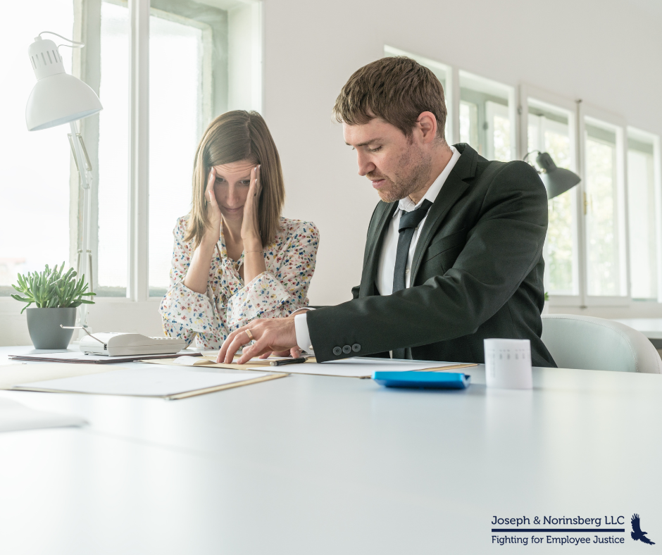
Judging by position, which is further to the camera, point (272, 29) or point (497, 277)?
point (272, 29)

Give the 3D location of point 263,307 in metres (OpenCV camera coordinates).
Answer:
(-0.19, 0.09, 1.62)

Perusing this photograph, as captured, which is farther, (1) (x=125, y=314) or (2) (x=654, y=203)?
(2) (x=654, y=203)

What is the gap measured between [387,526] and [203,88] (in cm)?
261

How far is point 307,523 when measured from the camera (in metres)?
0.28

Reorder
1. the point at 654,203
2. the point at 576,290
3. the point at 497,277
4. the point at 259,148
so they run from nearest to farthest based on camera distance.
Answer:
the point at 497,277, the point at 259,148, the point at 576,290, the point at 654,203

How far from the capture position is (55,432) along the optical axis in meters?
0.47

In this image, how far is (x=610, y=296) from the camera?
4.47 meters

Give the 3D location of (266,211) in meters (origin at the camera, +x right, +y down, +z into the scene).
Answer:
(-0.21, -0.22, 1.90)

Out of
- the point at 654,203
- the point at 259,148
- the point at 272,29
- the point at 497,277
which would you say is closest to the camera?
the point at 497,277

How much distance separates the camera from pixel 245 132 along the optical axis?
1.92 m

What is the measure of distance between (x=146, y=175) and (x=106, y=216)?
230 millimetres

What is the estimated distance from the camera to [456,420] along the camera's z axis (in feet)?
1.71

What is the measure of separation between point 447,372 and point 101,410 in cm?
41

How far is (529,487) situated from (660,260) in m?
5.61

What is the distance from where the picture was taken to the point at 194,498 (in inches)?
12.0

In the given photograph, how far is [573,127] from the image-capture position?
4.34 metres

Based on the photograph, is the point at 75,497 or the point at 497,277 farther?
the point at 497,277

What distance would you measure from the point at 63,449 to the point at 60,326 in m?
1.23

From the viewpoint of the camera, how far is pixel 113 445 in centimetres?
42

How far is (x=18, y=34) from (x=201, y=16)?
0.83 metres

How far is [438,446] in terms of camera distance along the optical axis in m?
0.41

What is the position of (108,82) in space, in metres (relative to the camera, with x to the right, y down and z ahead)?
(-0.89, -0.78, 2.28)
